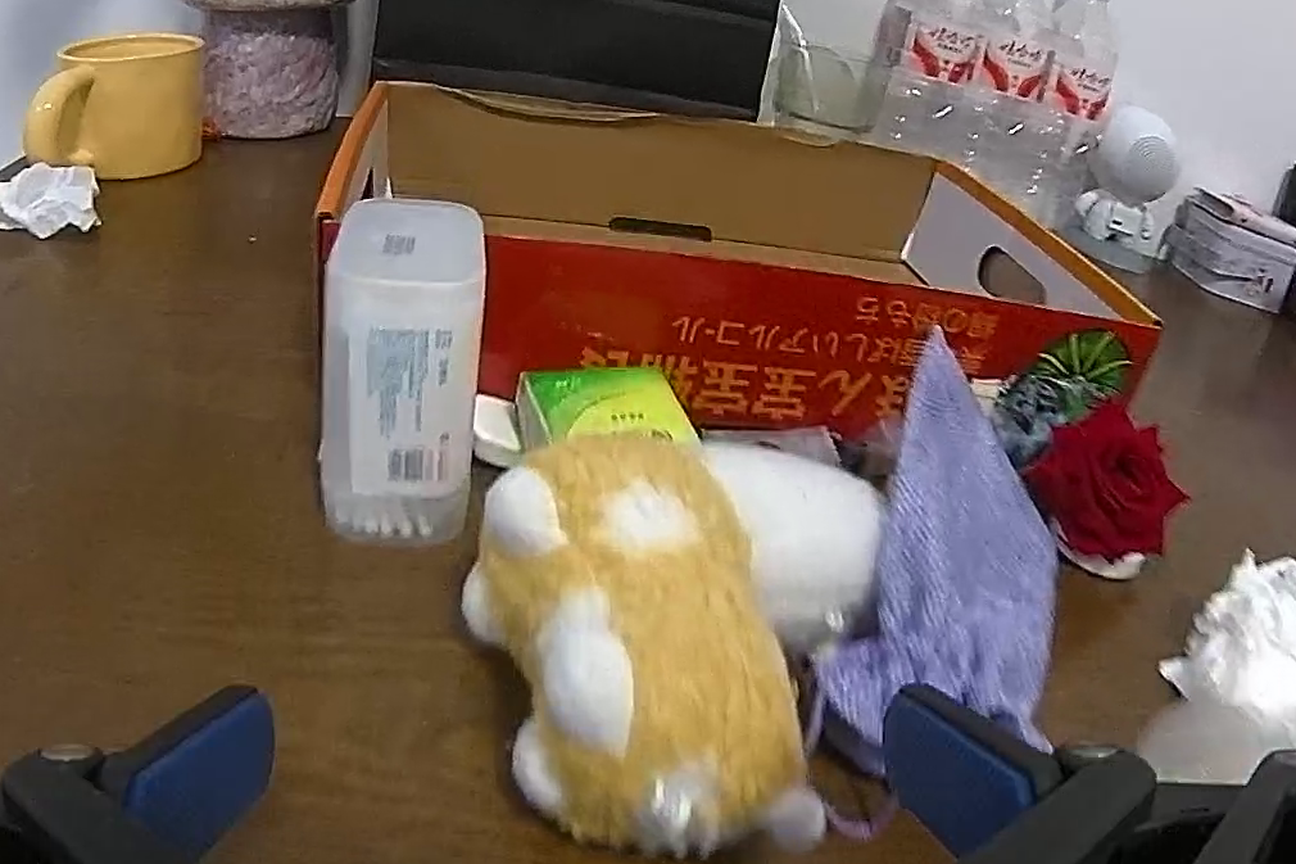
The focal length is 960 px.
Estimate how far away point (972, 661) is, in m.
0.219
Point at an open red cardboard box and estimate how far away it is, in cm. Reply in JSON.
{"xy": [792, 336], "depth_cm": 32.2}
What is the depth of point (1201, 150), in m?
0.706
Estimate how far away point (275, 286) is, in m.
0.409
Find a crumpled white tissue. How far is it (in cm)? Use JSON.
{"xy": [1254, 625], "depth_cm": 24.6}
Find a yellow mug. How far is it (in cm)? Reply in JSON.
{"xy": [125, 105], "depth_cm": 48.5}
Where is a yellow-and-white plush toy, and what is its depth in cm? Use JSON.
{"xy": [651, 651], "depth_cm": 17.6}
